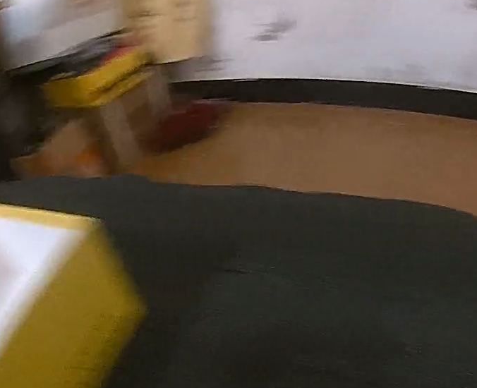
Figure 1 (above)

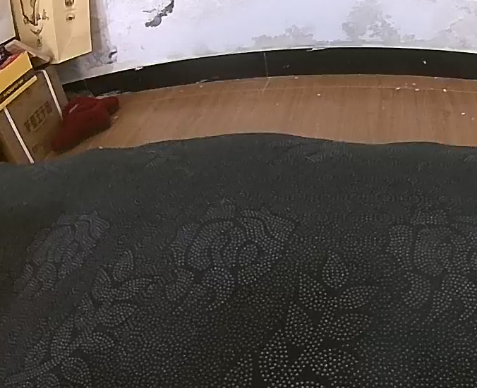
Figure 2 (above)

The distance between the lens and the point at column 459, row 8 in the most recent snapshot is one hundred twenty-five centimetres.
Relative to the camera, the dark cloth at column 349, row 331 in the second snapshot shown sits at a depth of twenty-five centimetres.
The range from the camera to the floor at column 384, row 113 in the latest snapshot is one hundred twenty-eight centimetres.
